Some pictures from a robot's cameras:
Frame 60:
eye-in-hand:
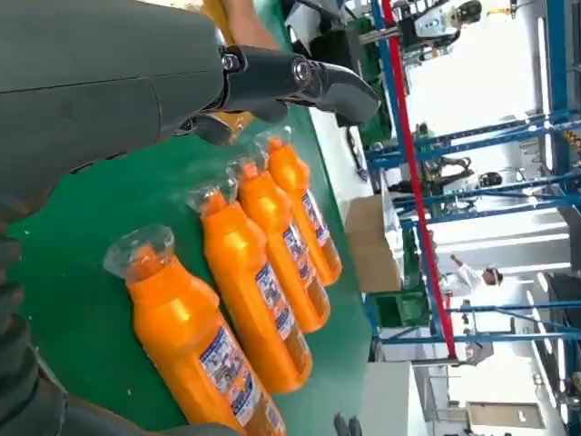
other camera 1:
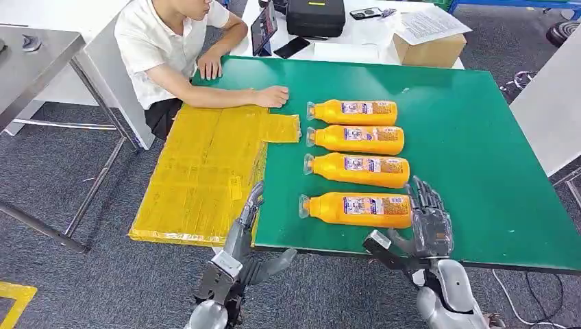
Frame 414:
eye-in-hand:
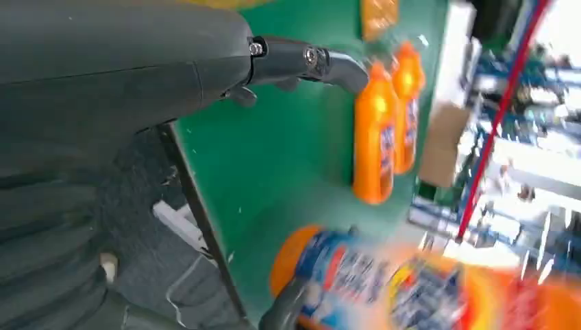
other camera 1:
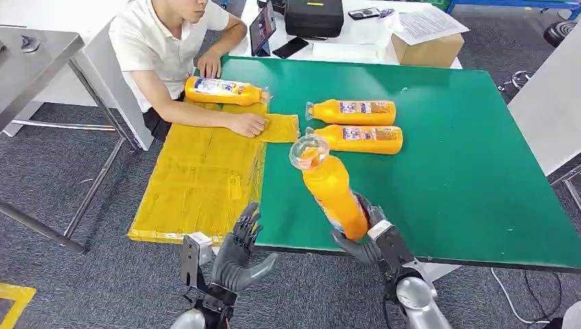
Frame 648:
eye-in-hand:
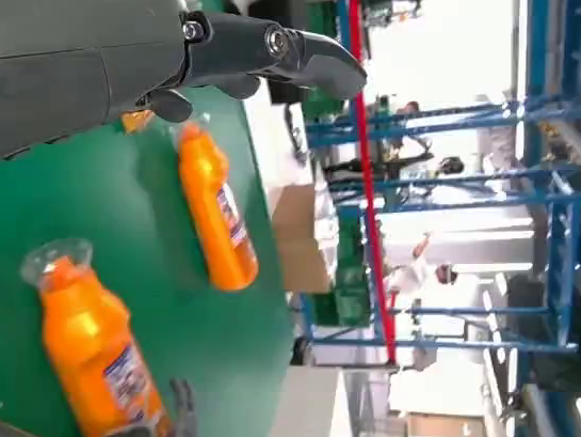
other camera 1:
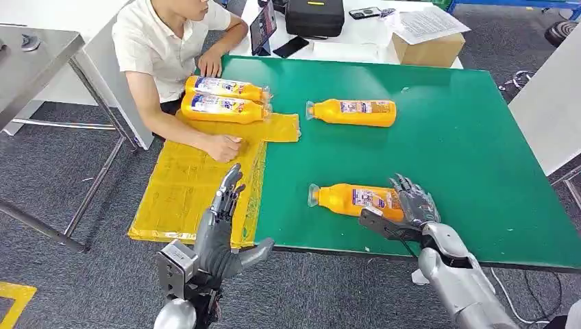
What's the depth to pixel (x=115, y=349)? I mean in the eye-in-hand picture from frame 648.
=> 446mm
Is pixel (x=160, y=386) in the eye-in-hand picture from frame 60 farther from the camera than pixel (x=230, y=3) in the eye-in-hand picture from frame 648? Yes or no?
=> no
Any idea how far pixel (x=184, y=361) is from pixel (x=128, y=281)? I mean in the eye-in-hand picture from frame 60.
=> 92mm
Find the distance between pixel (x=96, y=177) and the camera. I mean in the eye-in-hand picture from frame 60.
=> 366mm
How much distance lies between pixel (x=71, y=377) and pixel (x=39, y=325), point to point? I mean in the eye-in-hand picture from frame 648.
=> 60mm
